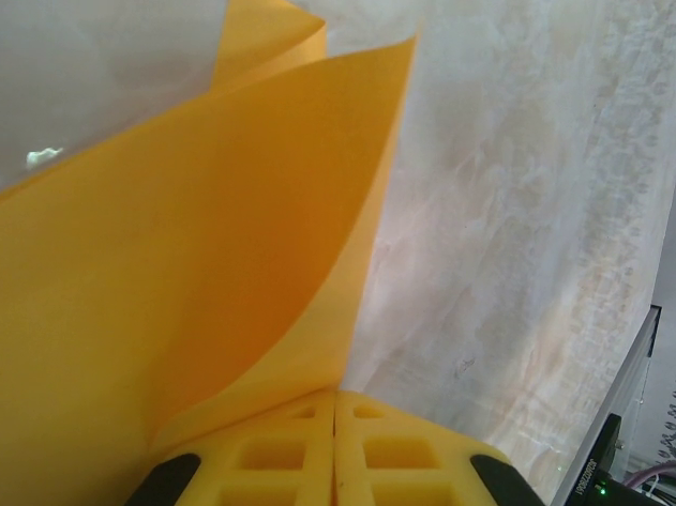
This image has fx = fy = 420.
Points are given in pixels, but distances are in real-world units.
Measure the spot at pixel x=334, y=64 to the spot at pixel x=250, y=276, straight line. ~4 centimetres.
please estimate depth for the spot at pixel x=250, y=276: ~7 centimetres.
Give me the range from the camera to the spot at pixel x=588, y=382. ~32 centimetres.
